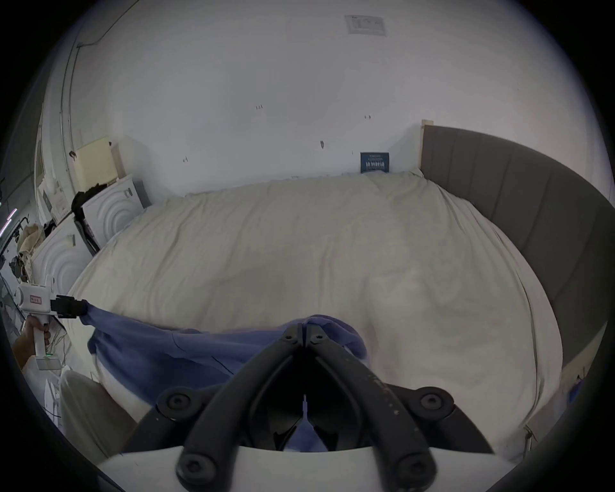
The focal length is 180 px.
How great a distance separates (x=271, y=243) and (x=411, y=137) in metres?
1.044

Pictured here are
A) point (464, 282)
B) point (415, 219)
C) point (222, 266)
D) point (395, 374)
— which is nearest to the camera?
point (395, 374)

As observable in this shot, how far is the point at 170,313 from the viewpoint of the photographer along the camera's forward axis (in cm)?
31.3

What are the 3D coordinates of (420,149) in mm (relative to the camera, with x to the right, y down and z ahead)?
(674, -584, 856)

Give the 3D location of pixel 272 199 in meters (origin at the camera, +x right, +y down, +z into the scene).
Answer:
(-0.148, -0.198, 0.739)

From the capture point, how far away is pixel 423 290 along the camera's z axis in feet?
0.969

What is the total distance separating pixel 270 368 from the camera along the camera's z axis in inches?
2.48

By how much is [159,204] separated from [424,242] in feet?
5.198

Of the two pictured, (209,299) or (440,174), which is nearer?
(209,299)

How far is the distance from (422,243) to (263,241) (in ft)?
1.344

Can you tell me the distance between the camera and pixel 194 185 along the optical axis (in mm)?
1169

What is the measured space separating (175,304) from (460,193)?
976 millimetres

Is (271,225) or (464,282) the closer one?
(464,282)

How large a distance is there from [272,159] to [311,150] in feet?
0.819

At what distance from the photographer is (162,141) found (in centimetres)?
94.6

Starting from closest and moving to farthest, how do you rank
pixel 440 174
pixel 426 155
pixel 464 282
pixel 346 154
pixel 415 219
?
pixel 464 282, pixel 415 219, pixel 440 174, pixel 426 155, pixel 346 154

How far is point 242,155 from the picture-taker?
102.9 cm

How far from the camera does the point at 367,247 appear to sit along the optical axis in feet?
1.344

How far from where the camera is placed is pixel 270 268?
400mm

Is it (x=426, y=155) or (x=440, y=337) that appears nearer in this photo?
(x=440, y=337)

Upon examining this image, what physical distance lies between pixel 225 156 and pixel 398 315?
1.257 meters

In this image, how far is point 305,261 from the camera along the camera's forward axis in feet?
1.322

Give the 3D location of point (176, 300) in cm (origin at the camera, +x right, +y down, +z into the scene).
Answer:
(-30.7, 12.7, 34.0)
